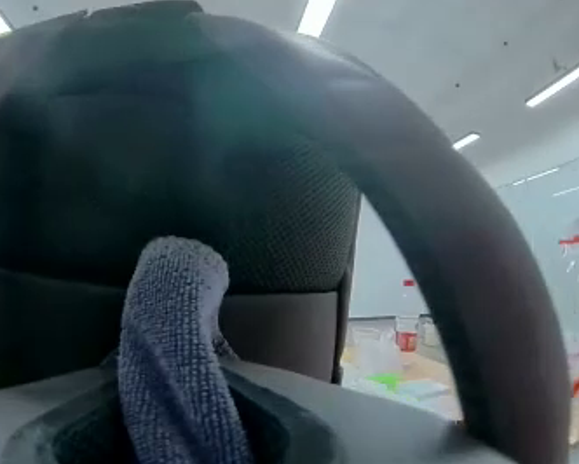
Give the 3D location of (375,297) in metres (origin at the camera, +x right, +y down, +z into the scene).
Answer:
(1.761, 1.278, 5.551)

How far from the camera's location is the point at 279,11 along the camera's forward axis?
251.9 centimetres

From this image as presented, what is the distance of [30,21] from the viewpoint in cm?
135.8

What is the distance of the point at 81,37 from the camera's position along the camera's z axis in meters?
0.095

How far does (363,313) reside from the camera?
546.1cm

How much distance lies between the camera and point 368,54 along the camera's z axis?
11.180 feet

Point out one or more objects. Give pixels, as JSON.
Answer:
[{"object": "grey cloth", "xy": [180, 377]}]

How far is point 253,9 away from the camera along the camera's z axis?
7.921 feet

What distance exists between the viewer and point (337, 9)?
8.625 feet

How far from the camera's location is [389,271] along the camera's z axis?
565.6 cm

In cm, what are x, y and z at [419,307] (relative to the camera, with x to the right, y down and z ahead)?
(284.0, 156.6, 584.2)
